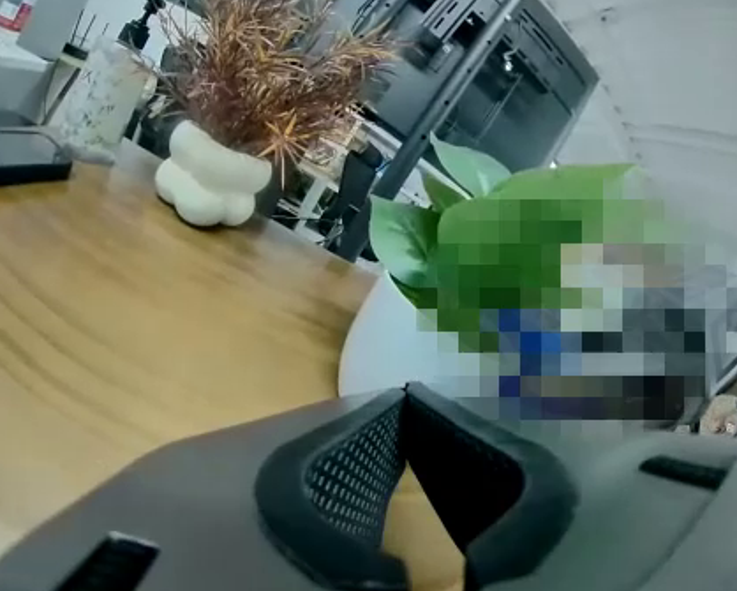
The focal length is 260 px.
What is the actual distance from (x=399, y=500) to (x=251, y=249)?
24.4cm

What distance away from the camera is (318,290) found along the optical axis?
276 mm

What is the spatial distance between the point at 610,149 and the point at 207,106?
3.361 meters

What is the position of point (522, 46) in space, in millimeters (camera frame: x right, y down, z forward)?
(361, -596, 412)

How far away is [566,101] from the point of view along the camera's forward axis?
21.90 inches

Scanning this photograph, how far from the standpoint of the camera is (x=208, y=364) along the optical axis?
13.3 centimetres

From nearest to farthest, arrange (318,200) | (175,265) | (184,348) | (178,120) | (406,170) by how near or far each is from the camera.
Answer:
(184,348) < (175,265) < (178,120) < (406,170) < (318,200)

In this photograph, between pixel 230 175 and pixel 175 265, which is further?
pixel 230 175

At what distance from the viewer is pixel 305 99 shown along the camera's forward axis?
0.651 feet

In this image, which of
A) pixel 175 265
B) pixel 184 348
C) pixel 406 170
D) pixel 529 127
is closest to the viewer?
pixel 184 348

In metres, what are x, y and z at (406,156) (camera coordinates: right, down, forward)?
(0.072, -0.279, 0.484)

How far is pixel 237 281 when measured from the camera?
20.5cm

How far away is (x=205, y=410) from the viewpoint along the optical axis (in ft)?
0.370

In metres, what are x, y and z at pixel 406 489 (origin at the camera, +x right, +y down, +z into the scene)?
(0.020, 0.116, 0.142)

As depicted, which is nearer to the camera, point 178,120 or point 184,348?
point 184,348

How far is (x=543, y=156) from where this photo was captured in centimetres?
63.1

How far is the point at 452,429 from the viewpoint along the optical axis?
0.080 meters

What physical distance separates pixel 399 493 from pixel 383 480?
0.064 metres

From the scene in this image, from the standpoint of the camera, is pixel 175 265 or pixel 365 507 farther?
pixel 175 265

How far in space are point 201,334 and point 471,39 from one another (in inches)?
29.45

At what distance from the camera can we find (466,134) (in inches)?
22.51

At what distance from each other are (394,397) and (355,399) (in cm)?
1.5

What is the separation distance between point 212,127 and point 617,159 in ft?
11.197
